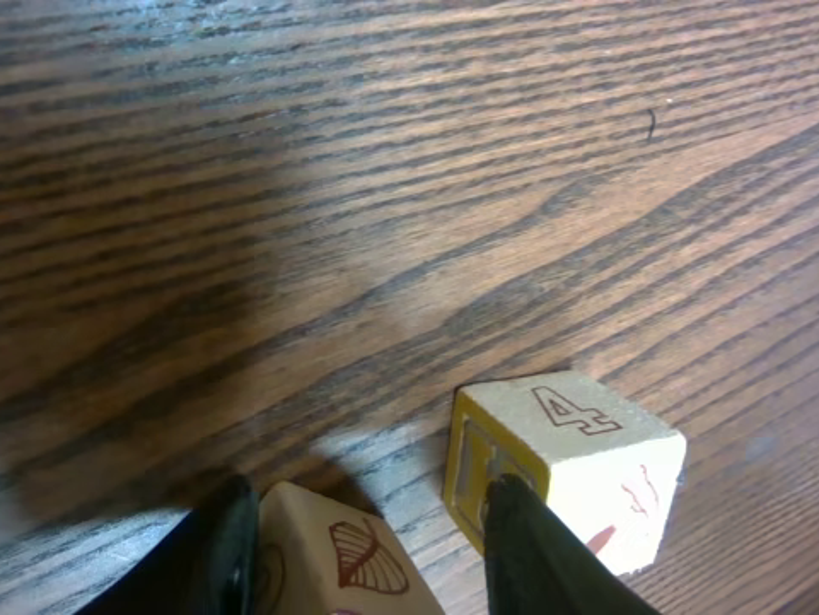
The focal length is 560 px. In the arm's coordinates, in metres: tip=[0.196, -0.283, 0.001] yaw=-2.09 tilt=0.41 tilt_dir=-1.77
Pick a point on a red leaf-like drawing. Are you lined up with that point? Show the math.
Red leaf-like drawing: at (369, 569)
Spot straight below the gripper: (334, 462)
Offset right in the picture ≈ -0.001 m
Offset up in the picture ≈ -0.005 m
Picture right, in the arm's axes = (cos(yaw), sin(yaw)) = (cos(-2.09), sin(-2.09)) = (-0.496, -0.868)
Picture up, in the arm's axes = (-sin(yaw), cos(yaw)) = (0.868, -0.496)
Move = offset right × picture right + offset up × picture up = -0.001 × (-0.496, -0.868) + (-0.005) × (0.868, -0.496) = (-0.004, 0.003) m
Target = tip + move = (0.196, -0.283) + (-0.004, 0.003) = (0.192, -0.280) m
Length of the move = √((-0.004)² + 0.003²) = 0.005 m
Lined up (within 0.02 m)? 0.005 < 0.02, so yes
